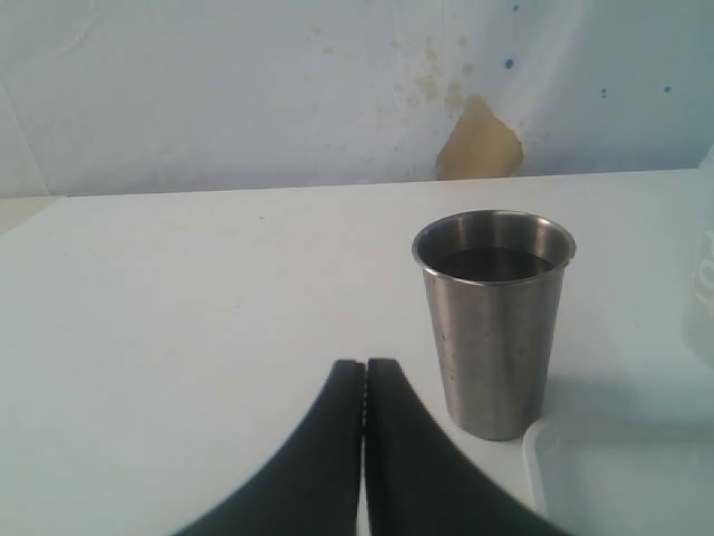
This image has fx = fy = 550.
Compute the norm of the vector from the surface at (453, 273) to the surface at (632, 343).
(A) 112 centimetres (B) 17 centimetres (C) 31 centimetres (D) 59 centimetres
=> B
Which would the camera see as farther away: the surface at (453, 273) or the surface at (693, 42)?
(A) the surface at (693, 42) (B) the surface at (453, 273)
=> A
How far back from the lens is the surface at (632, 343)?
(A) 41 centimetres (B) 26 centimetres
=> A
which of the surface at (353, 181) and the surface at (137, 347) does the camera see from farther away
(A) the surface at (137, 347) (B) the surface at (353, 181)
=> B
The surface at (215, 265) is it farther from camera than the surface at (402, 337)?
(A) No (B) Yes
=> B
Could you tell me how far apart the surface at (402, 337) and the surface at (693, 42) really are?
(A) 51 centimetres (B) 26 centimetres
=> A
How much is the distance from the surface at (137, 347) to the surface at (215, 265)?
(A) 9 centimetres (B) 14 centimetres (C) 4 centimetres (D) 6 centimetres
=> B
